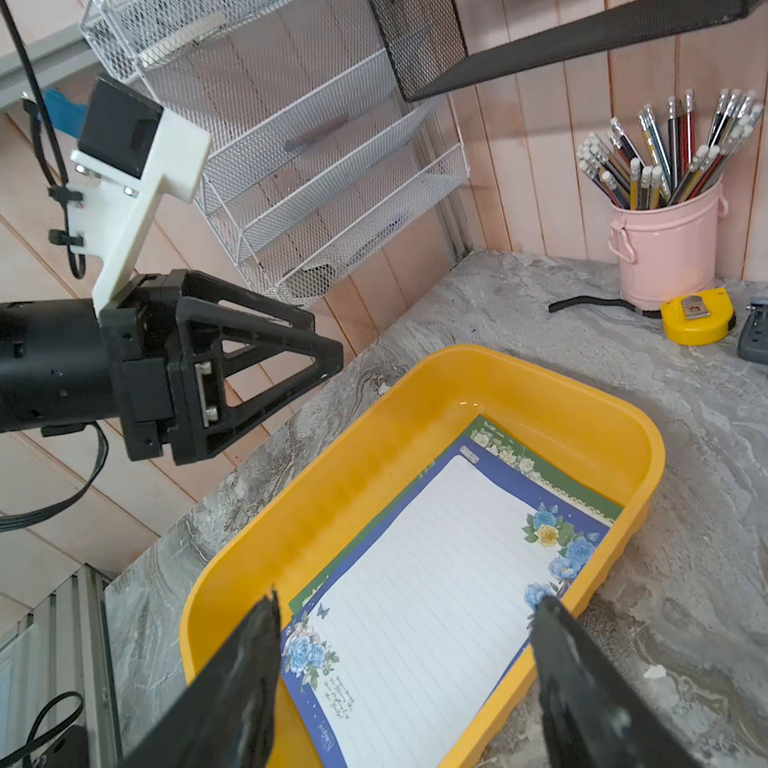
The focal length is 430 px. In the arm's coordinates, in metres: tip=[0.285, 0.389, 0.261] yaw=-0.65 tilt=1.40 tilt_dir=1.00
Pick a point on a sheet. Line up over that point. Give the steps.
Sheet: at (437, 584)
Going straight down, the gripper lands: below the image
Gap right in the image: about -0.074 m
Gap up in the image: about 0.137 m
Image right, in the arm's axes = (cos(yaw), sin(yaw)) = (cos(-0.65), sin(-0.65)) = (0.796, -0.605)
Image up, in the arm's axes = (-sin(yaw), cos(yaw)) = (0.605, 0.796)
Move = gap right * image right + gap up * image up = -0.074 * (0.796, -0.605) + 0.137 * (0.605, 0.796) = (0.024, 0.154) m
New position = tip + move = (0.285, 0.389) + (0.024, 0.154) = (0.309, 0.543) m
Length of the move = sqrt(0.024^2 + 0.154^2) = 0.156 m
Lined up already (within 0.02 m)? 0.156 >= 0.02, so no
